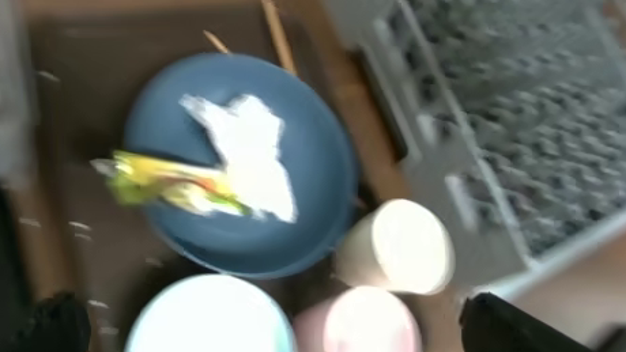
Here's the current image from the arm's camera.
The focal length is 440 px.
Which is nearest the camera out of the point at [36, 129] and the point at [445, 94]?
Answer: The point at [36, 129]
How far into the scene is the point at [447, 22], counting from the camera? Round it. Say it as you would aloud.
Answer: Twenty-four inches
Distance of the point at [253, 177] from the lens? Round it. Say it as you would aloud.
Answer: Fifteen inches
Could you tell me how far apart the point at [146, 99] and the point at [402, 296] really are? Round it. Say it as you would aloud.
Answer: Twelve inches
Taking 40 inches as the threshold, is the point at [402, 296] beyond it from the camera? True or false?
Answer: False
